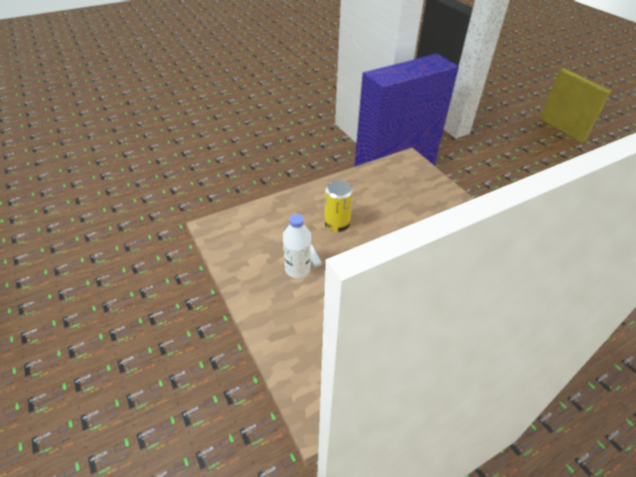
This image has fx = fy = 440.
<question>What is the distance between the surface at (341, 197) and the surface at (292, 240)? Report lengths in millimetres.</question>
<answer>182</answer>
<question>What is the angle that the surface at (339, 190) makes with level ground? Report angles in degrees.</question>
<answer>1</answer>
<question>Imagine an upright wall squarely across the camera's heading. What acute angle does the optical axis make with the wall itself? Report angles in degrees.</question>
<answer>45</answer>
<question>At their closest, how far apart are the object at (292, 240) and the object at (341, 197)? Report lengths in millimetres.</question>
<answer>117</answer>
